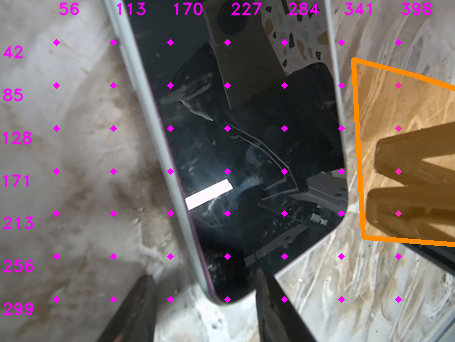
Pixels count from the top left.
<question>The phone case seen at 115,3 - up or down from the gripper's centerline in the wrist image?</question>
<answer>Up</answer>
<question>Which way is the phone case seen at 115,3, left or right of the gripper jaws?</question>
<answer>Left</answer>
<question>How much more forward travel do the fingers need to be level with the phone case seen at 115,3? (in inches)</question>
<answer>0.8 inches</answer>
